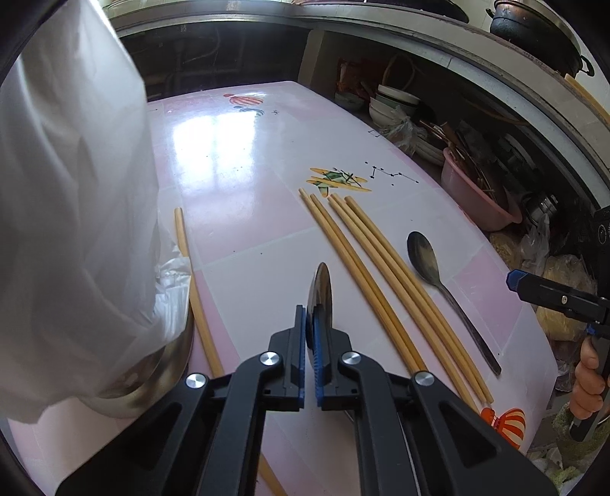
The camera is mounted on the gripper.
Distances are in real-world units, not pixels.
measured distance point (424, 273) to point (161, 122): 40cm
point (161, 122) distance to camera: 26cm
point (396, 339) camera depth: 15cm
farther from camera (point (408, 159) vs point (434, 372)): Point (408, 159)
